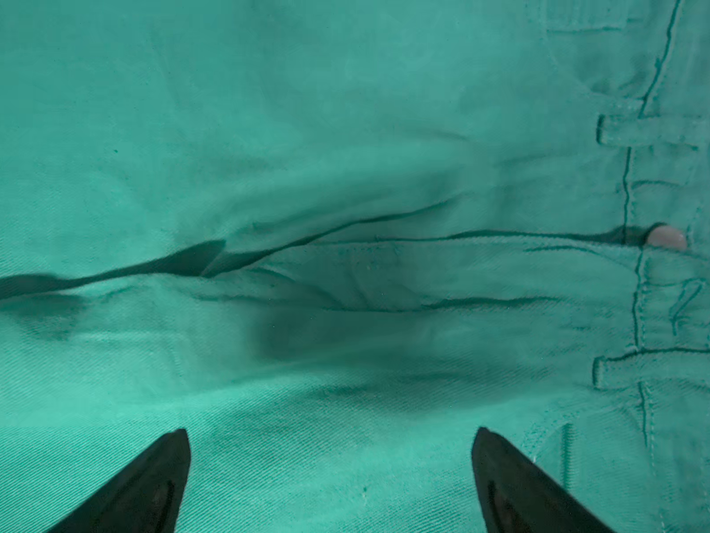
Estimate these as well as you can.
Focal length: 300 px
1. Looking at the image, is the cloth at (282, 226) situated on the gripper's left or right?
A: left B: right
A: left
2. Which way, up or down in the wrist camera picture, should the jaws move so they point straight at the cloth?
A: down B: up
B: up
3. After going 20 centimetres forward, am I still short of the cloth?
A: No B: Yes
A: No
